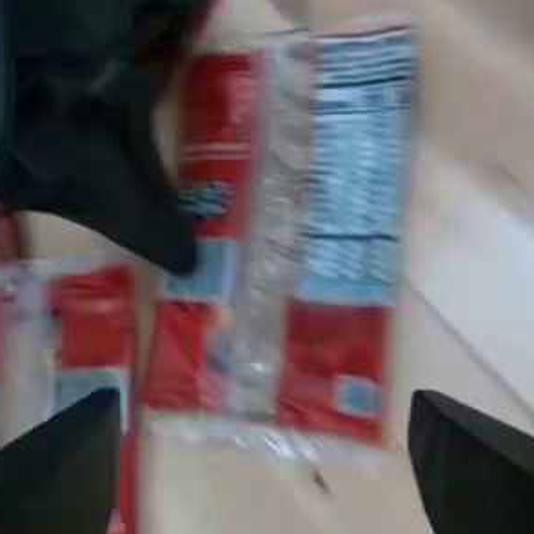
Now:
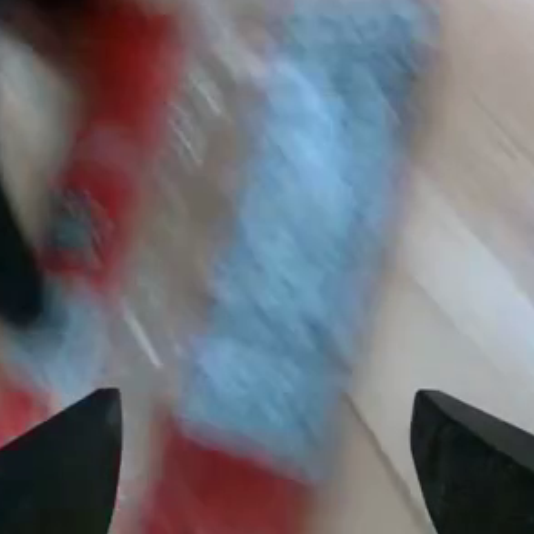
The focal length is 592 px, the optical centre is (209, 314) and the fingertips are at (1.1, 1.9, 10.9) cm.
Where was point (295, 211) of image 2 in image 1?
[351, 177]
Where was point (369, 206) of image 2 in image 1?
[394, 165]
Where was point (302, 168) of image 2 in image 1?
[348, 148]
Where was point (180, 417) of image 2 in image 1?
[299, 301]
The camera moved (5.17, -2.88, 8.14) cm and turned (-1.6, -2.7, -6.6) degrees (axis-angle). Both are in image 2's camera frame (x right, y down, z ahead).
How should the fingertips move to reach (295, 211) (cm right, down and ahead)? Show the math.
Match in image 1: (351, 177)
Lens distortion: small
With the camera's turn undone = (351, 177) rotated by (1.6, 2.7, 6.6) degrees = (398, 177)
Disparity in x = 398 - 295 = 103 px
Pixels from centre = 398 - 209 = 189 px
Depth = (focal length · move right - pixels from centre · move ahead) / disparity = (592 · 5.17 - 189 · 8.14) / 103 = (3060.64 - 1538.46) / 103 = 1522.18 / 103 = 14.8 cm
Right of the camera = (x - centre x) · depth / focal length = (295 - 209) · 14.8 / 592 = 2.1 cm
Down from the camera = (y - centre y) · depth / focal length = (211 - 314) · 14.8 / 592 = -2.6 cm
From the fingertips = (right, down, depth) - fingertips = (2.1, -2.6, 14.8) - (1.1, 1.9, 10.9) = (1.0, -4.5, 3.9) cm
If I closed now, would that point be between the fingertips? no
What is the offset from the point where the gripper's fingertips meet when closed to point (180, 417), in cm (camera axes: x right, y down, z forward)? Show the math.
Match in image 1: (299, 301)
Lens distortion: small
With the camera's turn undone = (299, 301) rotated by (1.6, 2.7, 6.6) degrees = (330, 296)
Disparity in x = 330 - 180 = 150 px
Pixels from centre = 330 - 209 = 121 px
Depth = (focal length · move right - pixels from centre · move ahead) / disparity = (592 · 5.17 - 121 · 8.14) / 150 = (3060.64 - 984.94) / 150 = 2075.7 / 150 = 13.8 cm
Right of the camera = (x - centre x) · depth / focal length = (180 - 209) · 13.8 / 592 = -0.7 cm
Down from the camera = (y - centre y) · depth / focal length = (417 - 314) · 13.8 / 592 = 2.4 cm
From the fingertips = (right, down, depth) - fingertips = (-0.7, 2.4, 13.8) - (1.1, 1.9, 10.9) = (-1.8, 0.5, 2.9) cm
If I closed now, would that point be between the fingertips? no
